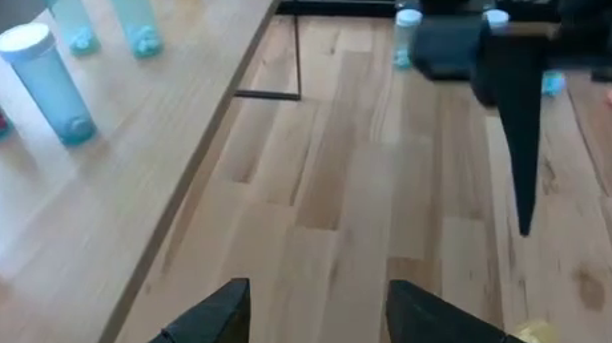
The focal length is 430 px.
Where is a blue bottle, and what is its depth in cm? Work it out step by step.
Pixel: (132, 4)
Endpoints: (119, 23), (151, 10)
Apparent size = sqrt((151 - 119)^2 + (23 - 10)^2) = 35 px
True size: about 2.3 cm
Distance = focal length * true size / apparent size = 430 * 2.3 / 35 = 28.3 cm
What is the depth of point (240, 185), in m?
0.417
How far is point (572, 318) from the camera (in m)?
0.310
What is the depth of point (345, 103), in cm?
48.2
